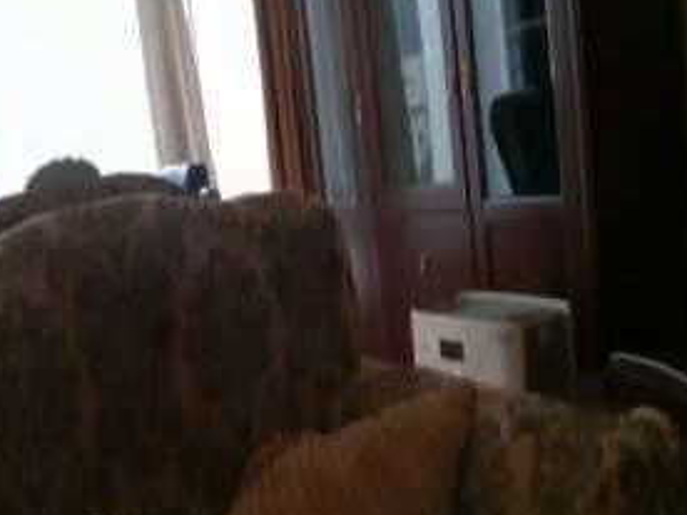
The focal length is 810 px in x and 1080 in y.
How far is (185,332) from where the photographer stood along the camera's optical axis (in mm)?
1369

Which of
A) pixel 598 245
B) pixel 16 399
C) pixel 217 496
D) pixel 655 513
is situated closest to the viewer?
pixel 655 513

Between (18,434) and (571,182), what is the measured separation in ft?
5.183

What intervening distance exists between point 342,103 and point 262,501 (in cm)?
208.3

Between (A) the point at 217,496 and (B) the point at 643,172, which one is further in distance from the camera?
(B) the point at 643,172

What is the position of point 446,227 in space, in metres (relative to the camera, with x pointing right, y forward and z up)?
(0.326, 2.714, 0.071)

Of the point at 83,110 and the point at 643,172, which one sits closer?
the point at 643,172

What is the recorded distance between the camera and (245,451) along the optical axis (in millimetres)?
1386

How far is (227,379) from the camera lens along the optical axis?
4.569ft

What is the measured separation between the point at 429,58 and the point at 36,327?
1.739 metres

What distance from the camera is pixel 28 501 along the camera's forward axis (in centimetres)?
118.7

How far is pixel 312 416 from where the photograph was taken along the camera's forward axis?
1.462m

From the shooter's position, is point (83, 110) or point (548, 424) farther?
point (83, 110)

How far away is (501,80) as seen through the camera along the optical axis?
2482 millimetres

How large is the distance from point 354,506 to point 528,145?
146.1 cm

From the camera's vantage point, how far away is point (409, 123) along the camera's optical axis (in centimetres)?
282.5

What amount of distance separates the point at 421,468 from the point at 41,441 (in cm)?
58.3

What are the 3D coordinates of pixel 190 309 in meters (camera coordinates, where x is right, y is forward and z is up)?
(-0.267, 1.382, -0.068)

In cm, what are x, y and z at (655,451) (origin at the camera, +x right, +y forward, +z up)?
(39.3, 108.7, -18.7)

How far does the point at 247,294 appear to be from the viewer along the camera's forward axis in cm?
144.3

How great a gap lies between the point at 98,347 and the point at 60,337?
2.45 inches

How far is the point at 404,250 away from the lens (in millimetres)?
2917

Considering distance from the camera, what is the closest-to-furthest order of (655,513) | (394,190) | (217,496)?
(655,513) → (217,496) → (394,190)
